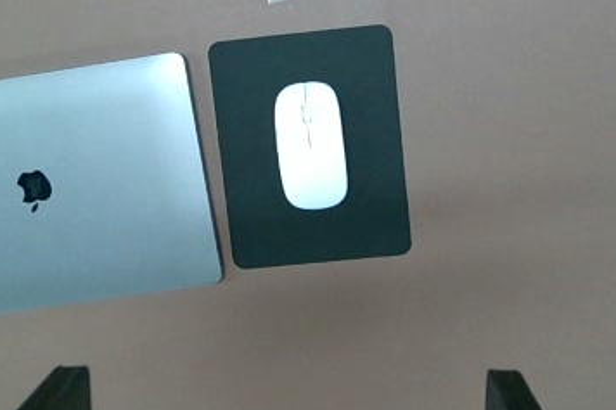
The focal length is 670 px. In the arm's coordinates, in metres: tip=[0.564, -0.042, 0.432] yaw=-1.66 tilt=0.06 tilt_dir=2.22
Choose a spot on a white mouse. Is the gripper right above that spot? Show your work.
White mouse: pixel (305, 111)
Where the gripper would land: (342, 139)
Gap right in the image ≈ -0.032 m
Gap up in the image ≈ 0.025 m
Image right, in the arm's axes = (cos(yaw), sin(yaw)) = (cos(-1.66), sin(-1.66)) = (-0.089, -0.996)
Image up, in the arm's axes = (-sin(yaw), cos(yaw)) = (0.996, -0.089)
Move = gap right × image right + gap up × image up = -0.032 × (-0.089, -0.996) + 0.025 × (0.996, -0.089) = (0.028, 0.030) m
Goal = tip + move = (0.564, -0.042) + (0.028, 0.030) = (0.592, -0.012) m
Distance to move = √(0.028² + 0.030²) = 0.041 m
Lined up (within 0.02 m)? 0.041 ≥ 0.02, so no
